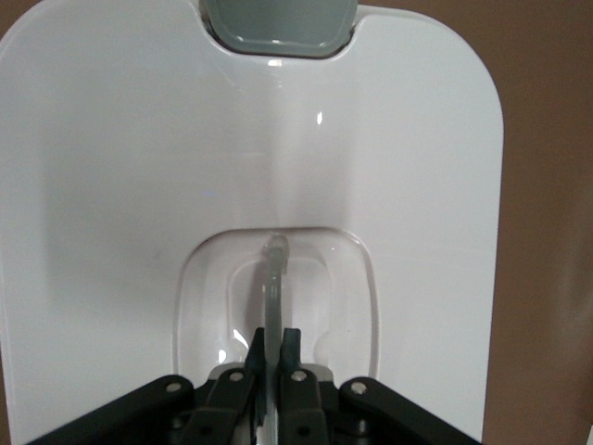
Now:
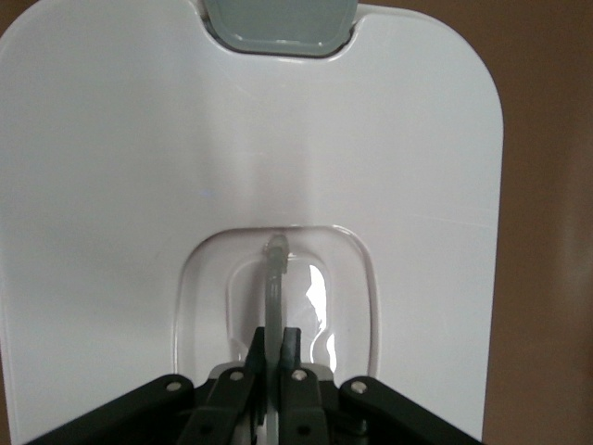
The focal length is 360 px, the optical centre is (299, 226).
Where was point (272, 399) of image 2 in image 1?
moved
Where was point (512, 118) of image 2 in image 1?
[524, 159]
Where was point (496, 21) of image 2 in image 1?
[517, 67]
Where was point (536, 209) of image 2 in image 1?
[538, 248]
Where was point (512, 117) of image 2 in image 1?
[524, 158]
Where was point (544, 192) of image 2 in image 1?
[549, 233]
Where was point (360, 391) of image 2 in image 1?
on the gripper
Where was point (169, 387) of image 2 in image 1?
on the gripper
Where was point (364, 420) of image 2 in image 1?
on the gripper
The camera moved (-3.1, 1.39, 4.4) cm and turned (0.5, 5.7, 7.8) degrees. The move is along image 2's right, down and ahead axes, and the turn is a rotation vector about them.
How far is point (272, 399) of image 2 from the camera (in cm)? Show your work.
Same point in image 1: it moved, so can't triangulate
Depth by eye ~ 13.3 cm
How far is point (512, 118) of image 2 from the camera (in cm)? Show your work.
Same point in image 1: (524, 159)
Lens distortion: small
Corrected for the turn = (524, 159) rotated by (-0.5, -5.7, -7.8) degrees = (467, 140)
Shift in x = 467 - 512 = -45 px
Pixels from centre = 467 - 299 = 168 px
Depth = (focal length * move right - pixels from centre * move ahead) / shift = (360 * (-3.1) - 168 * 4.4) / (-45) = (-1116 - 739.2) / (-45) = -1855.2 / (-45) = 41.2 cm
